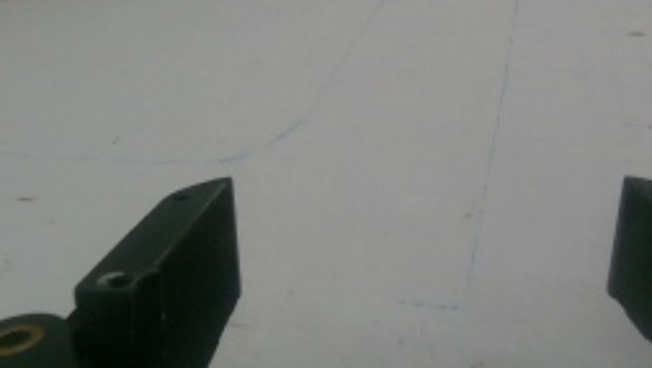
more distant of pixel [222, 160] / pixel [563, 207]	pixel [222, 160]
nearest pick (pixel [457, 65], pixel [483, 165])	pixel [483, 165]
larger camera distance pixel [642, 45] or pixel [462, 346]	pixel [642, 45]
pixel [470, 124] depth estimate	7 inches
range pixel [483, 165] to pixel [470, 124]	1 inch
